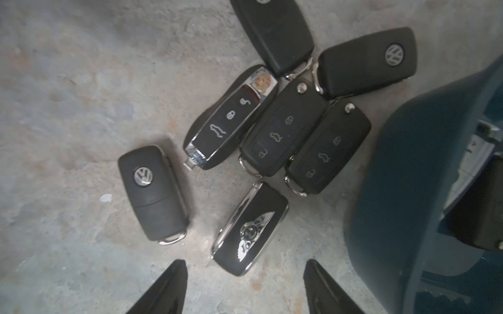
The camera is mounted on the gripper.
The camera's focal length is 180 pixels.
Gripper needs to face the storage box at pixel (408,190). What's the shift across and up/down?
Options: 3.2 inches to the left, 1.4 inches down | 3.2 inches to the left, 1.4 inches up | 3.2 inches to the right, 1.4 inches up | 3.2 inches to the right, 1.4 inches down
3.2 inches to the right, 1.4 inches up

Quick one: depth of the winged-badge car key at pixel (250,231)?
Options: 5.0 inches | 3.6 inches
5.0 inches

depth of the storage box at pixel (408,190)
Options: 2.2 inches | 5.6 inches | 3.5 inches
3.5 inches

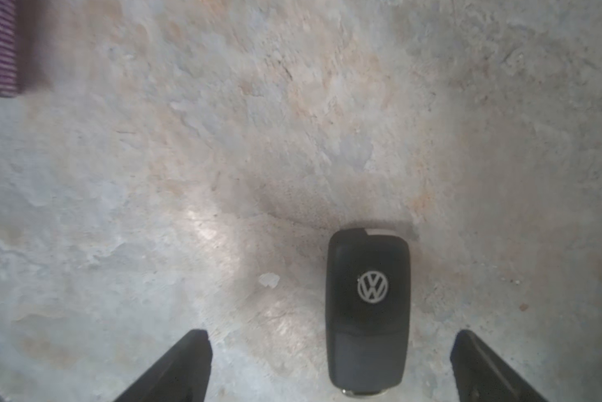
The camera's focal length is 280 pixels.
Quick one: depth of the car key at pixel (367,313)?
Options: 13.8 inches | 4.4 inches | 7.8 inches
4.4 inches

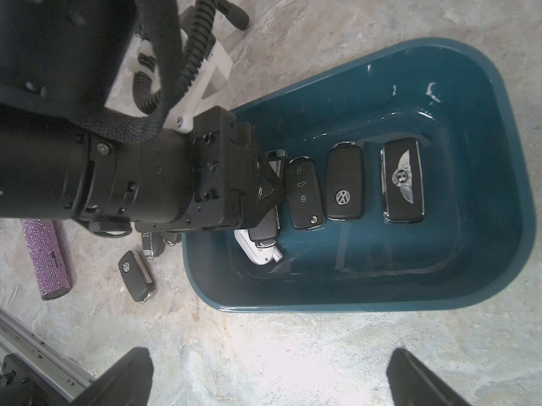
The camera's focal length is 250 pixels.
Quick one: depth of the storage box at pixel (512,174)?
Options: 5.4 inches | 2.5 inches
5.4 inches

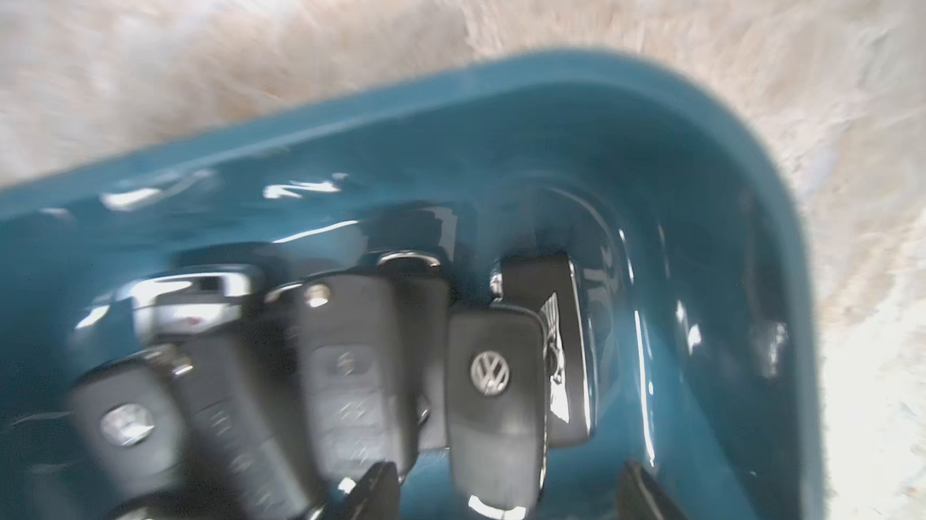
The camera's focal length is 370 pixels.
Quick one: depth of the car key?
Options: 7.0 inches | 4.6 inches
4.6 inches

